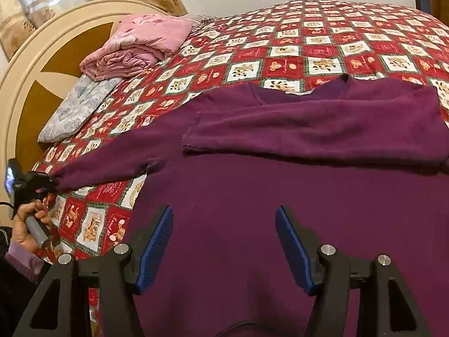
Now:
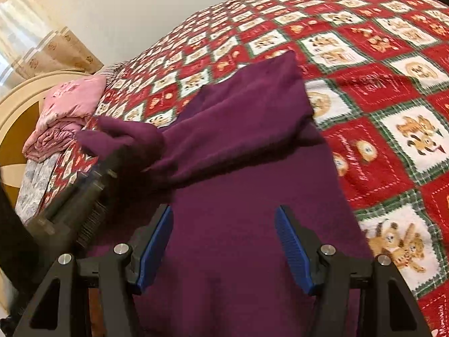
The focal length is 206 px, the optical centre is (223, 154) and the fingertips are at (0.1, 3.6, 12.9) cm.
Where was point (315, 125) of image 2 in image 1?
out of view
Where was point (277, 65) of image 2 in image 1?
[423, 93]
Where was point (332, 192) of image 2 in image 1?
out of view
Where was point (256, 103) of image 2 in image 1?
[405, 118]
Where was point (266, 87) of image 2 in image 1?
[413, 108]
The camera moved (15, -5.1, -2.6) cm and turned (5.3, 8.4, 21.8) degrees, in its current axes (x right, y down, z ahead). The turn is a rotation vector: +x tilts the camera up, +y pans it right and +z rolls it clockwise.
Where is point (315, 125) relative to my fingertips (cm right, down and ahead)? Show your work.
In image 1: out of view, so can't triangulate
Depth by eye ≈ 19.5 cm
Right of the camera ≈ 9.5 cm
Down from the camera ≈ -3.0 cm
From the fingertips = (right, down, depth) - fingertips = (9.5, -3.0, 19.5) - (0.1, 3.6, 12.9) = (9.4, -6.6, 6.6) cm
Between the fingers? no
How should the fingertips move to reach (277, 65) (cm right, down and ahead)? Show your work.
In image 1: (423, 93)
Lens distortion: too large to triangulate
Depth by eye ≈ 27.5 cm
Right of the camera ≈ 8.0 cm
Down from the camera ≈ -13.1 cm
From the fingertips = (right, down, depth) - fingertips = (8.0, -13.1, 27.5) - (0.1, 3.6, 12.9) = (7.9, -16.7, 14.6) cm
Between the fingers? no
